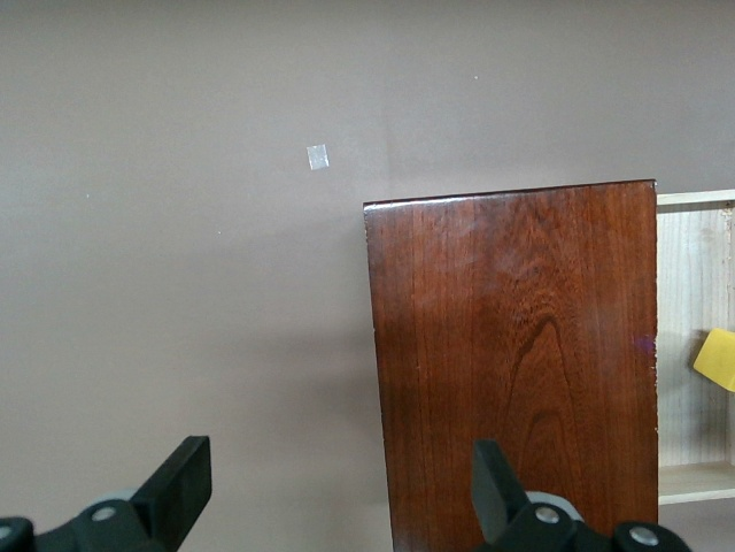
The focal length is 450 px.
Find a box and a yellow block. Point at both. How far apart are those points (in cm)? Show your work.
Box: pixel (517, 368), depth ≈ 40.1 cm
Yellow block: pixel (718, 359), depth ≈ 46.0 cm
Difference in the image plane ≈ 23.0 cm
Depth difference = 46.0 - 40.1 = 5.9 cm
Straight-line distance = sqrt(difference in the image plane^2 + depth difference^2) = sqrt(23.0^2 + 5.9^2) = 23.7 cm
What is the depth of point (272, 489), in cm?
63.7
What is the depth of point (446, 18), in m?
0.56
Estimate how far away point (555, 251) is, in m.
0.39
